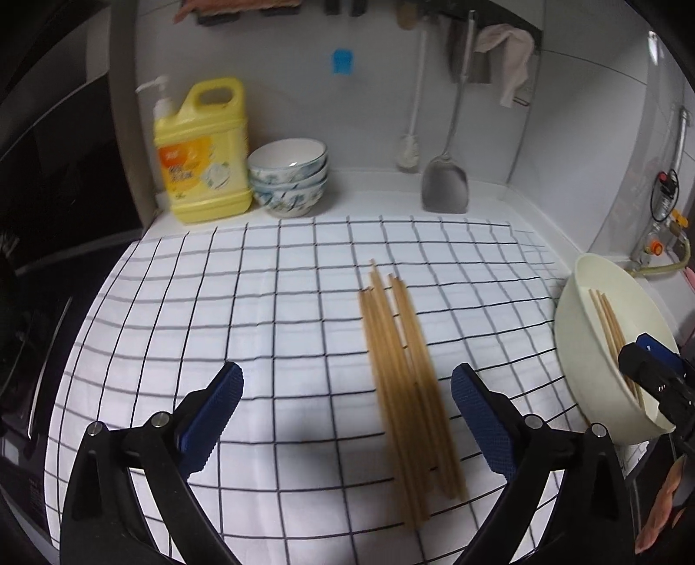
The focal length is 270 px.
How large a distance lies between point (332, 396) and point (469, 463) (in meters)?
0.131

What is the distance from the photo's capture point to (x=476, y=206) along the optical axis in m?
0.480

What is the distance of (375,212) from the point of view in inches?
16.52

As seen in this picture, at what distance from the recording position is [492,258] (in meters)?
0.355

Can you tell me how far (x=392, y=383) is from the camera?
0.709 feet

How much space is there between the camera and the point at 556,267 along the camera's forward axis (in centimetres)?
36.2

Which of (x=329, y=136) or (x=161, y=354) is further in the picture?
(x=329, y=136)

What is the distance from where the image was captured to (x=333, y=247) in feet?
1.100

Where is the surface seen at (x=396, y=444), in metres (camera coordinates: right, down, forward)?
(0.039, 0.119, 0.180)

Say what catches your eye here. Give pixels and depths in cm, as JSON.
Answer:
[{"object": "checked cloth", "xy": [260, 304], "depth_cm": 26.8}]

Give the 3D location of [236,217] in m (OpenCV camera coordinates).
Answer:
(-0.175, -0.116, 0.386)

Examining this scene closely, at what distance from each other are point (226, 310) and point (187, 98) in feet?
0.970

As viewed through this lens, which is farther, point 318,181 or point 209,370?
point 318,181

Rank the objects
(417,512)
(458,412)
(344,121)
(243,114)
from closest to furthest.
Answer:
1. (417,512)
2. (458,412)
3. (243,114)
4. (344,121)

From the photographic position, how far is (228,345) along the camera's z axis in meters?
0.232

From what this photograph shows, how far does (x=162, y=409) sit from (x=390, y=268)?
29.1 cm

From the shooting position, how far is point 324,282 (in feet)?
0.976

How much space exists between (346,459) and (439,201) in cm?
39.5
